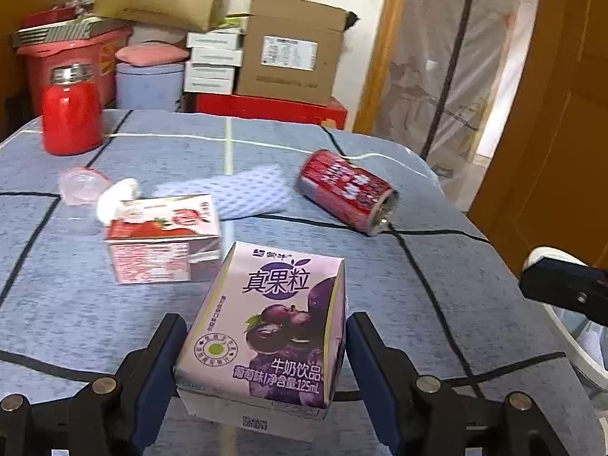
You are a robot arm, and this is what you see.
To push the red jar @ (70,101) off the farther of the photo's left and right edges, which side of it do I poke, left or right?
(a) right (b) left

b

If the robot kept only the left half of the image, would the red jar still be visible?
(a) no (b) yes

b

